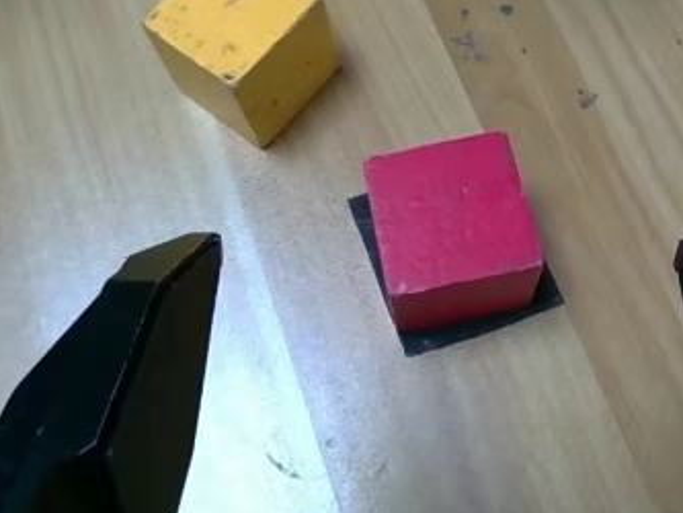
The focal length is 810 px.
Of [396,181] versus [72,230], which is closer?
[396,181]

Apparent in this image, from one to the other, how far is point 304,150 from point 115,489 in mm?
189

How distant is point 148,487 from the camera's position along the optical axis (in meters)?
0.10

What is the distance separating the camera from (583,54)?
26.5 cm

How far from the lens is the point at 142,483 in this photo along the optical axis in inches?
3.66

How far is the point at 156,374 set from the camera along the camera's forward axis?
0.326ft

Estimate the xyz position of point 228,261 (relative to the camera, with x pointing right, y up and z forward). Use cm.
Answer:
(-3.5, -0.1, 25.4)

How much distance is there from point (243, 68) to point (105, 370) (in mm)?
158

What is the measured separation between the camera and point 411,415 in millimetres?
232

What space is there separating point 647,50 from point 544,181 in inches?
2.37

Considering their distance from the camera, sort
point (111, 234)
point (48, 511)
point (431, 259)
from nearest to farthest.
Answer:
point (48, 511) → point (431, 259) → point (111, 234)

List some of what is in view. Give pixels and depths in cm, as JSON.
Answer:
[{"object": "red block", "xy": [446, 226], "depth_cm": 20.7}]

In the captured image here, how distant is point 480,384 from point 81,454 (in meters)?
0.17

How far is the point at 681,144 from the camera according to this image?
25.0cm

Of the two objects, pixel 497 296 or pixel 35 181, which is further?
pixel 35 181

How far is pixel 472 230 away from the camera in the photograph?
206mm

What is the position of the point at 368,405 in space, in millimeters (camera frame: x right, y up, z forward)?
(8, -43, 235)

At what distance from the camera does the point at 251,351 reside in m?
0.24
